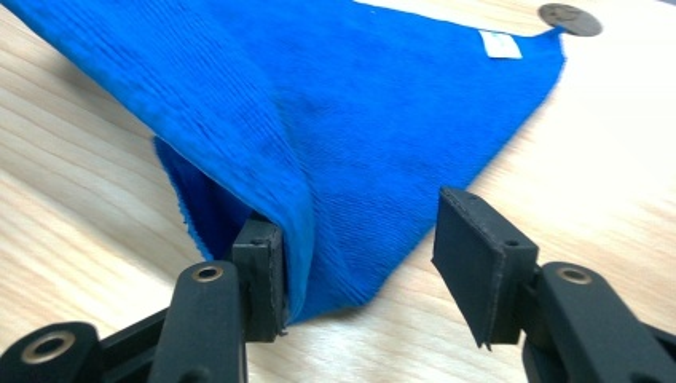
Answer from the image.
### Relative to the camera, is point column 326, row 221 farther off than the cloth at column 319, row 104? Yes or no?
no

### Relative to the camera, is point column 262, row 50 farther off than point column 386, row 286? Yes or no?
yes

### Relative to the camera, is point column 80, row 243 farther off than point column 562, row 211? Yes or no?
no

